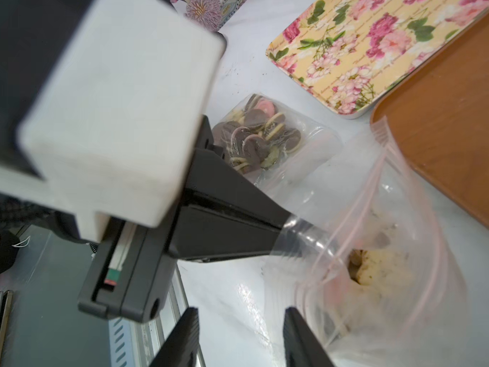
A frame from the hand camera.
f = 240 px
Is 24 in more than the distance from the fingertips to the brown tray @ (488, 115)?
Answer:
Yes
